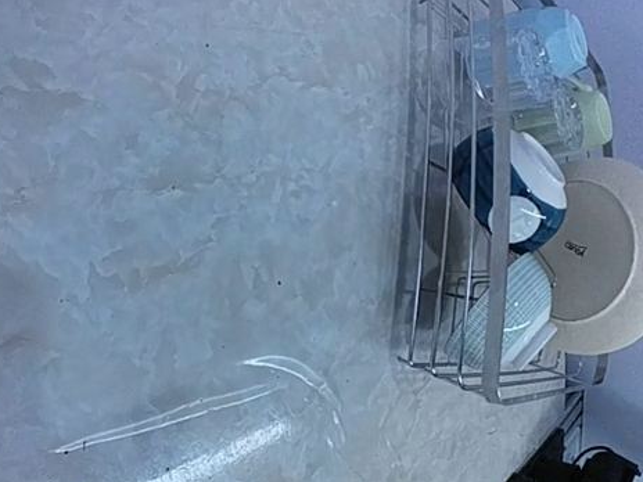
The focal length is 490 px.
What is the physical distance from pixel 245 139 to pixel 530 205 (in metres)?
0.216

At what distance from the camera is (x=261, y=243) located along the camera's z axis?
0.322 meters

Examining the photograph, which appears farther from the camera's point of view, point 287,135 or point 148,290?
point 287,135

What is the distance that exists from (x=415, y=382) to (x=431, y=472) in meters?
0.109

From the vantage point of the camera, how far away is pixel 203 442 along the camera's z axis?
28.4 cm

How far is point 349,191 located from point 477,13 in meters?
0.338

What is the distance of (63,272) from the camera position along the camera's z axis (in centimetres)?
23.5

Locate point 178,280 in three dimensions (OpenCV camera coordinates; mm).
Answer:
(-85, 23, 281)

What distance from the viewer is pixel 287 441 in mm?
328

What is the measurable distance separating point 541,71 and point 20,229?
419mm

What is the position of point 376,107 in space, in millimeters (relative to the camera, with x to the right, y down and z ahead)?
(47, -114, 407)

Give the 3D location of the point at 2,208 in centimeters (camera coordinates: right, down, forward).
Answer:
(-16.2, -1.9, 21.3)

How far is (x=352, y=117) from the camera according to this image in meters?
0.386

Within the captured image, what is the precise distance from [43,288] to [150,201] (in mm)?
80

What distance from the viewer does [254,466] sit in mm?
308

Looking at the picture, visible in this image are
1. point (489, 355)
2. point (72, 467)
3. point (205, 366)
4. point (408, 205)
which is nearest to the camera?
point (72, 467)

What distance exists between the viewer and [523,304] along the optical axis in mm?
349

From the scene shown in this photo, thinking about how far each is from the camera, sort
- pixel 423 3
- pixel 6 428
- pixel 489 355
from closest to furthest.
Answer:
pixel 6 428 → pixel 489 355 → pixel 423 3

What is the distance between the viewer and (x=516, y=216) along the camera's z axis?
35.6 cm

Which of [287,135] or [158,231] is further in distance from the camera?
[287,135]

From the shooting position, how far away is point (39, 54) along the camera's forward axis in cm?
22.7

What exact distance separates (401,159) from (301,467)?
0.268m

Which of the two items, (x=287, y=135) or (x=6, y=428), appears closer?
(x=6, y=428)
